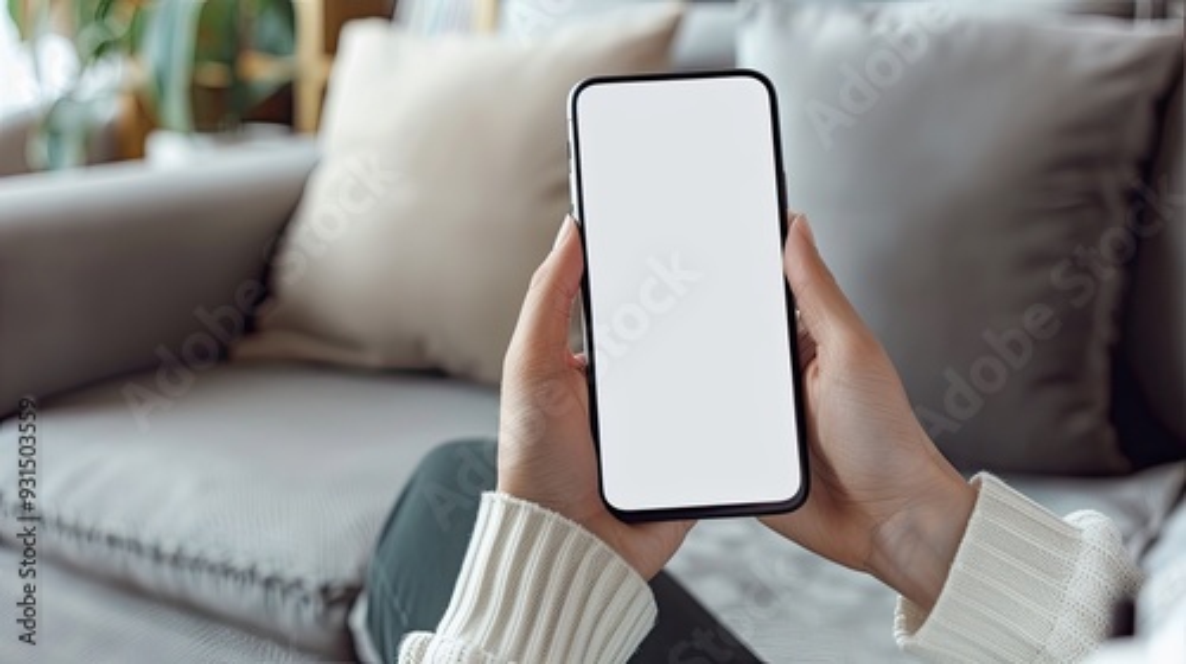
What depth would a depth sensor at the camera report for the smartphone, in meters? Depth: 0.782 m.
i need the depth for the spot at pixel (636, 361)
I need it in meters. Somewhere near 0.776 m.
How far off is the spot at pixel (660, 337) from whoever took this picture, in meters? 0.779 m.
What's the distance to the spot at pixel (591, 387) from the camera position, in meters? About 0.771 m.
